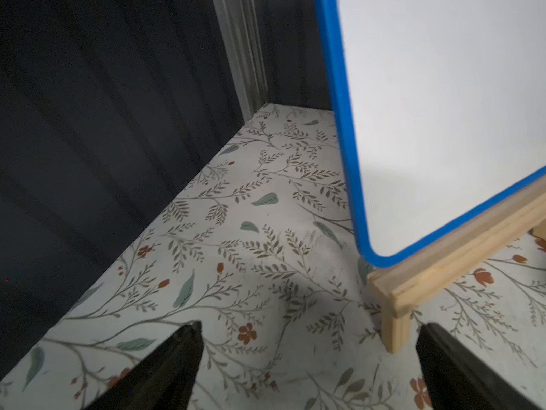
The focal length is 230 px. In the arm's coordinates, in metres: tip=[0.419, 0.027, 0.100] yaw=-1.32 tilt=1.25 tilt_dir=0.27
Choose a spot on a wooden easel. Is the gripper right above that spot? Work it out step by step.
Wooden easel: at (475, 248)
Spot straight below the gripper: (314, 380)
Offset right in the image ≈ 0.088 m
Offset up in the image ≈ 0.037 m
Image right, in the arm's axes = (cos(yaw), sin(yaw)) = (cos(-1.32), sin(-1.32)) = (0.248, -0.969)
Image up, in the arm's axes = (-sin(yaw), cos(yaw)) = (0.969, 0.248)
Move = offset right × image right + offset up × image up = 0.088 × (0.248, -0.969) + 0.037 × (0.969, 0.248) = (0.058, -0.076) m
Goal = tip + move = (0.419, 0.027) + (0.058, -0.076) = (0.477, -0.049) m
Length of the move = √(0.058² + (-0.076)²) = 0.096 m
Lined up (within 0.02 m)? 0.096 ≥ 0.02, so no
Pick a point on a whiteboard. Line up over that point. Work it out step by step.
Whiteboard: at (475, 106)
Spot straight below the gripper: (314, 380)
Offset right in the image ≈ 0.083 m
Offset up in the image ≈ 0.075 m
Image right, in the arm's axes = (cos(yaw), sin(yaw)) = (cos(-1.32), sin(-1.32)) = (0.248, -0.969)
Image up, in the arm's axes = (-sin(yaw), cos(yaw)) = (0.969, 0.248)
Move = offset right × image right + offset up × image up = 0.083 × (0.248, -0.969) + 0.075 × (0.969, 0.248) = (0.093, -0.062) m
Goal = tip + move = (0.419, 0.027) + (0.093, -0.062) = (0.512, -0.035) m
Length of the move = √(0.093² + (-0.062)²) = 0.112 m
Lined up to begin with (within 0.02 m)? 0.112 ≥ 0.02, so no
